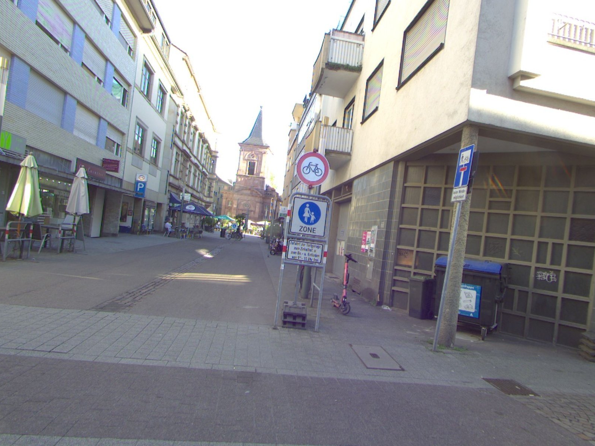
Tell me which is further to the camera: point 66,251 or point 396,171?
point 66,251

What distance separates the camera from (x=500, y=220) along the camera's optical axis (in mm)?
7738

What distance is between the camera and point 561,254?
7.00 m

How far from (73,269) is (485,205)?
10043 mm

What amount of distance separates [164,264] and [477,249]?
33.1ft

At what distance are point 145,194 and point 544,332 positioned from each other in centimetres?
2392

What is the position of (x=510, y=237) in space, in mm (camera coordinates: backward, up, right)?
(-7551, -301, 4499)

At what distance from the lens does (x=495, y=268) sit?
670cm

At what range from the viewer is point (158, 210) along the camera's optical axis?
33.0m

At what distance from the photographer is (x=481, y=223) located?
26.1 feet

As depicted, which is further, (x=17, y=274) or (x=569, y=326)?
(x=17, y=274)

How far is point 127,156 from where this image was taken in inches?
910

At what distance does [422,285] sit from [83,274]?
8040 millimetres

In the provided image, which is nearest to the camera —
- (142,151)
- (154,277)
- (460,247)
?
(460,247)

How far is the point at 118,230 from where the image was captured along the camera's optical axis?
2247 centimetres

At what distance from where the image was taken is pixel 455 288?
5.93 m

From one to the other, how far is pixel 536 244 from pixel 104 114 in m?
19.5

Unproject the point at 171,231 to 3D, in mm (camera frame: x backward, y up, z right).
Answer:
(-29961, -700, -10091)

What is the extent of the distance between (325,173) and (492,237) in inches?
162

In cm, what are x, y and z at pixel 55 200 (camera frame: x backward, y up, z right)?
(-1888, 107, -1199)

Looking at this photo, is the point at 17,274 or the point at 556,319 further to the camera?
the point at 17,274

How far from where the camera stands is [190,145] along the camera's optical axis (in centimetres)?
4252

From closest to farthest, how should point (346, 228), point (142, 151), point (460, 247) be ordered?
point (460, 247)
point (346, 228)
point (142, 151)
